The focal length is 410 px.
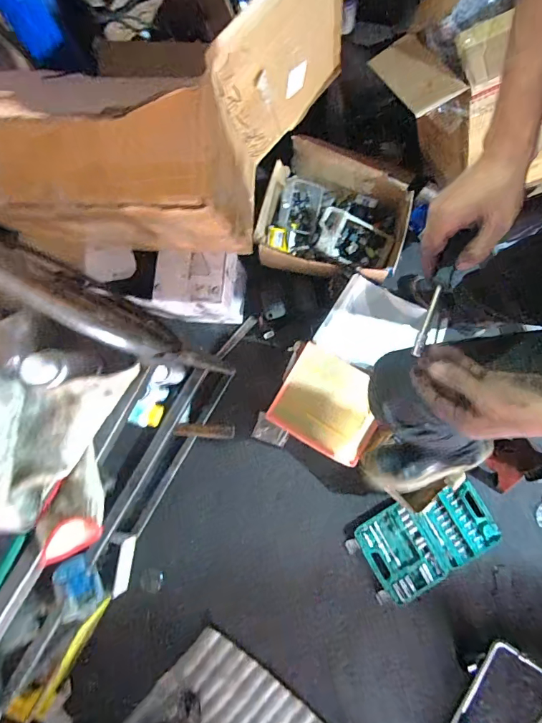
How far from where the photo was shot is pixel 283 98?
891mm

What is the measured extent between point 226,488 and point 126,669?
1.925 feet

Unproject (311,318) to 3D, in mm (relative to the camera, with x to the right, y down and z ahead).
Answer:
(143, -153, 1334)

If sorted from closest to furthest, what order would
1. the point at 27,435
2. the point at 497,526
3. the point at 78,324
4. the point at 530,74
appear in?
the point at 530,74
the point at 78,324
the point at 27,435
the point at 497,526

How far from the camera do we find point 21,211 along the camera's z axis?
0.69 m

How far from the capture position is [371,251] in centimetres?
128.2

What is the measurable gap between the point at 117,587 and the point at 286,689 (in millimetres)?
626

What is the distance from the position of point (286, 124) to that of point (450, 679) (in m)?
1.66

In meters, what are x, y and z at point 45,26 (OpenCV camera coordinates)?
(-0.522, -0.784, 0.906)

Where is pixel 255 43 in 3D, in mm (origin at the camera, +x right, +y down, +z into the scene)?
(-25, -556, 654)

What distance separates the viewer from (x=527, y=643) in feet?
4.14

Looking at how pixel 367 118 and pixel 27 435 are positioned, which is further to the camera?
pixel 367 118

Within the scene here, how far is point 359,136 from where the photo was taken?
133.7 centimetres

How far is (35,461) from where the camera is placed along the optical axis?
1.972 ft

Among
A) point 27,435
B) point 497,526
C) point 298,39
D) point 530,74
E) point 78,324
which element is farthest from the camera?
point 497,526

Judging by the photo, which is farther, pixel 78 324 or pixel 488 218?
pixel 78 324

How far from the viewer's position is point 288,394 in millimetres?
1131

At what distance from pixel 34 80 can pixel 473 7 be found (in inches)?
35.42

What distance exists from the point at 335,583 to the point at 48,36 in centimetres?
169.5

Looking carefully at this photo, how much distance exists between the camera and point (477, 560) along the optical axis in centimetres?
128.4

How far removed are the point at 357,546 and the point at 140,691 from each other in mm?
765

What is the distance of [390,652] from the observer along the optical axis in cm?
132.7

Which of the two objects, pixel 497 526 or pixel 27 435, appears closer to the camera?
pixel 27 435
